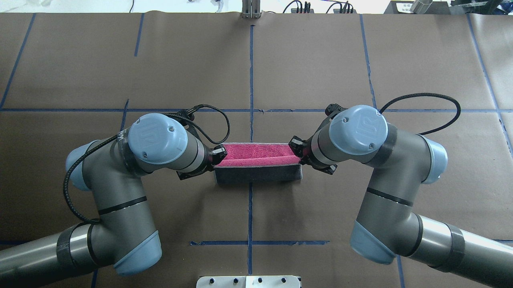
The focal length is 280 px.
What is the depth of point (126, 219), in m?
0.433
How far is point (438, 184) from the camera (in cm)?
81.8
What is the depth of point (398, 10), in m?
1.087
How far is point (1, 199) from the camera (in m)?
0.788
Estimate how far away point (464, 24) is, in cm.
102.9
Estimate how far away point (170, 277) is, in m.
0.725
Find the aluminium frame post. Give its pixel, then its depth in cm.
(250, 9), 99.2 cm
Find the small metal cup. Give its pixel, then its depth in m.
(419, 6), 1.078 m
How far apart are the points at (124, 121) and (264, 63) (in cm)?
49.3
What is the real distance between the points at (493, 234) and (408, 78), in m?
0.520
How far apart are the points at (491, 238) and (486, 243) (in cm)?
43.0
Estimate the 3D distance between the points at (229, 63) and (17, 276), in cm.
76.7
